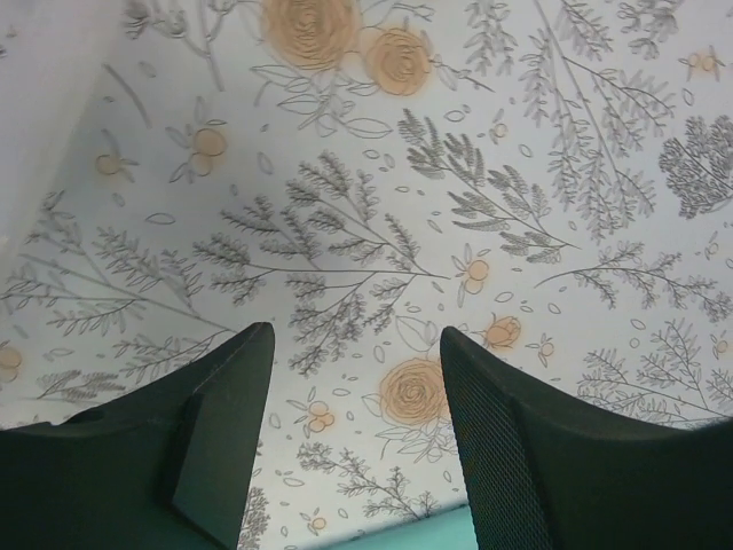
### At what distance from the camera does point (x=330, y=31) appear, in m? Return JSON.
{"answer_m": 0.185}

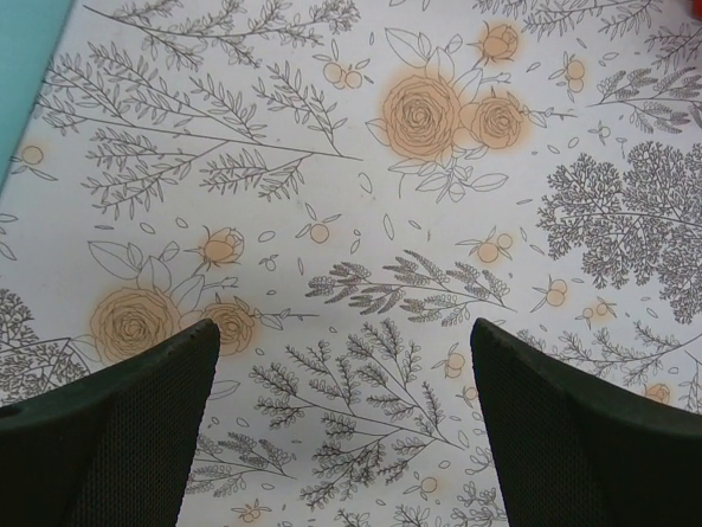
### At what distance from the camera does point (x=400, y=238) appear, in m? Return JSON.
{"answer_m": 0.236}

